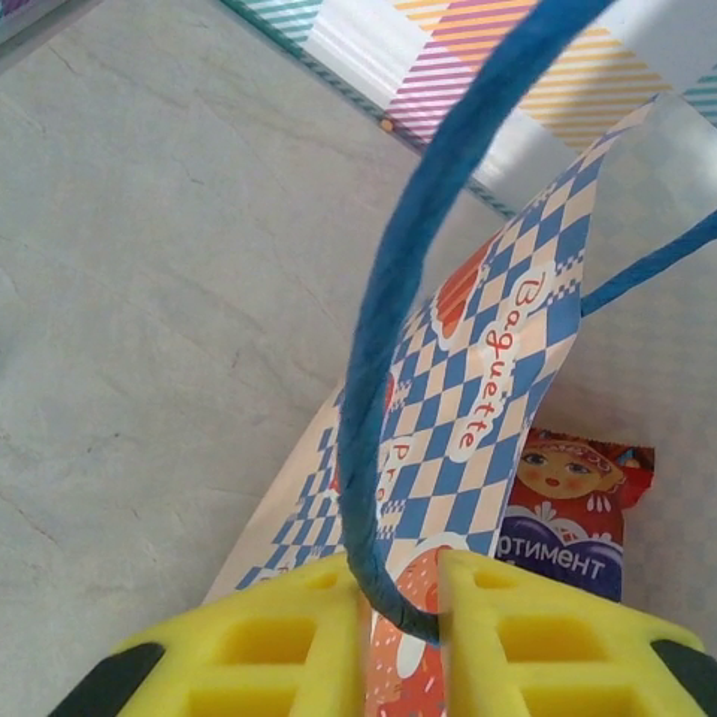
Does the red-purple packet at pixel column 577, row 508 lie on the left-hand or right-hand side of the gripper?
=> Relative to the end effector, the red-purple packet at pixel column 577, row 508 falls on the right.
Estimate the camera's range to the red-purple packet at pixel column 577, row 508. Roughly is fine.
=> Measured from the camera, the red-purple packet at pixel column 577, row 508 is 11in away.
